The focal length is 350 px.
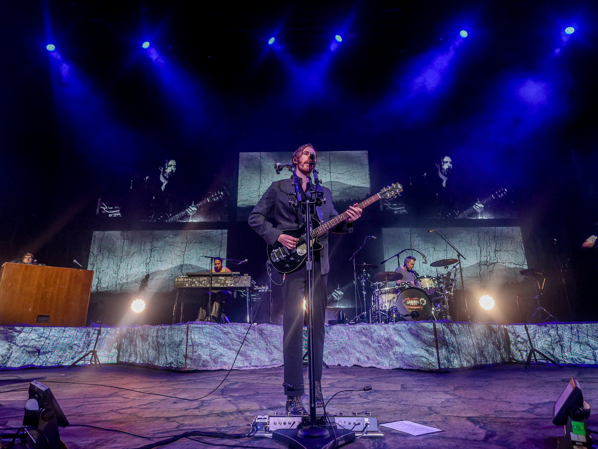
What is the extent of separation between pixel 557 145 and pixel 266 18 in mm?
7711

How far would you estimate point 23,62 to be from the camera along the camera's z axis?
7.06 meters

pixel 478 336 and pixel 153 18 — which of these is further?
pixel 153 18

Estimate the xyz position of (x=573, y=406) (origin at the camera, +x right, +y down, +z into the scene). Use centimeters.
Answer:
(113, 75, 139)

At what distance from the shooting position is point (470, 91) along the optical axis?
9.15 m

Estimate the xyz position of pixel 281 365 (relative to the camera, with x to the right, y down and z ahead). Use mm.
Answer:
(-247, 2044, 5042)

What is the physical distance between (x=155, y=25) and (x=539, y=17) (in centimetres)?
835

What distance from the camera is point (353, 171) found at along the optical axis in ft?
33.8

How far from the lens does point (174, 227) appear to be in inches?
393

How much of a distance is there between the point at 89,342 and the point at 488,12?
986cm

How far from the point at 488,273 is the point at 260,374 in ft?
24.5

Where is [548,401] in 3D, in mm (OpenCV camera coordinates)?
(1792, 1267, 2422)

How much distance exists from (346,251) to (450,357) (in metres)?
5.26

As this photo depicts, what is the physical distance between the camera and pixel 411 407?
239 cm

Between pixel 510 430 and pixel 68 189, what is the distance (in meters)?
10.9

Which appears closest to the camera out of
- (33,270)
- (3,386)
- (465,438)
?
(465,438)

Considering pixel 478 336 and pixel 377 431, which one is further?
pixel 478 336

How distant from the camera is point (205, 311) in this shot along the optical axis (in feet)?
27.6

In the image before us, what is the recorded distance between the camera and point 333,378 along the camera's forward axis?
3846mm

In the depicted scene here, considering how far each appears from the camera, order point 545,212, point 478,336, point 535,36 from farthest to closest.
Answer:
1. point 545,212
2. point 535,36
3. point 478,336

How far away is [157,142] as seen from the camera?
10579 millimetres

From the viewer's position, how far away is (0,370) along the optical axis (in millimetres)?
4927
